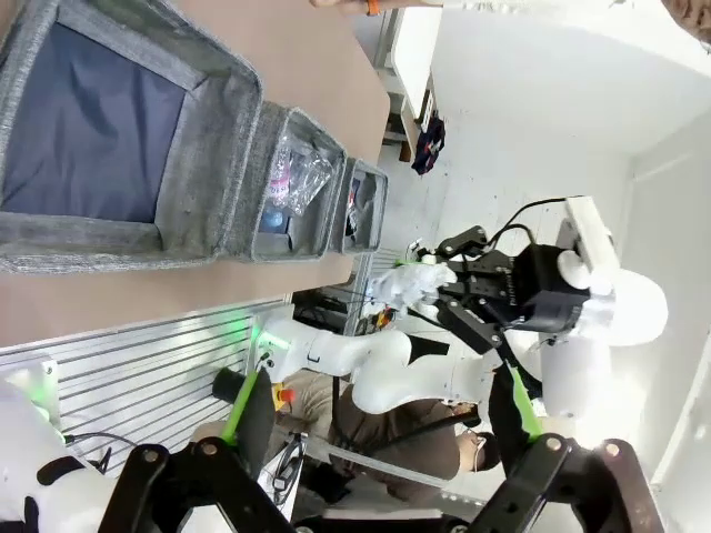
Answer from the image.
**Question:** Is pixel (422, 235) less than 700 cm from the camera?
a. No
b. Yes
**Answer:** b. Yes

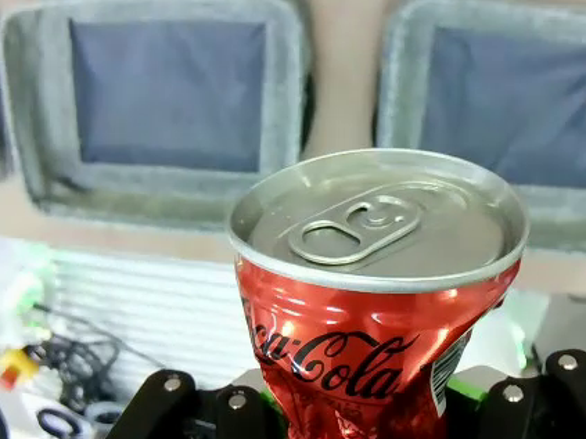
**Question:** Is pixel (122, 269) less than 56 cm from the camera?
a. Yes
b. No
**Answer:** b. No

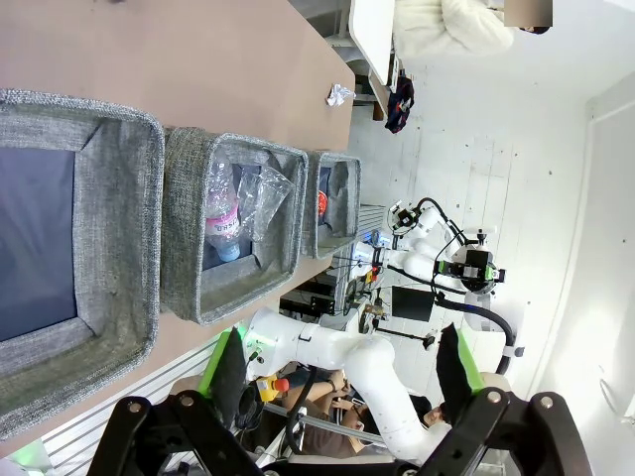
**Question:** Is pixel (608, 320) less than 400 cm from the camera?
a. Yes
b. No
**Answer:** a. Yes

